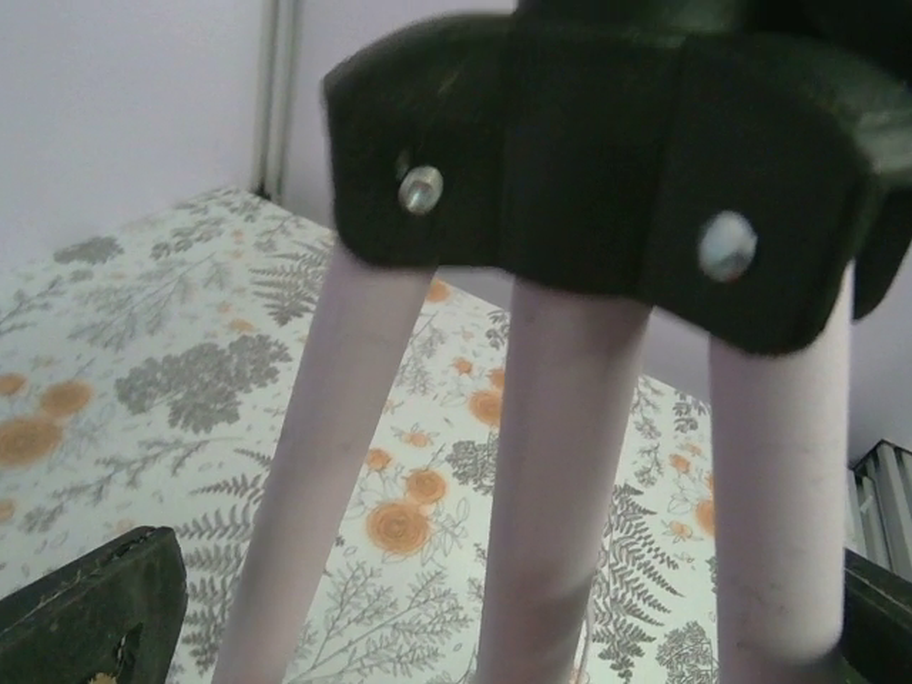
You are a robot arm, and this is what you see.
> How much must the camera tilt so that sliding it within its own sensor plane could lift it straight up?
36 deg
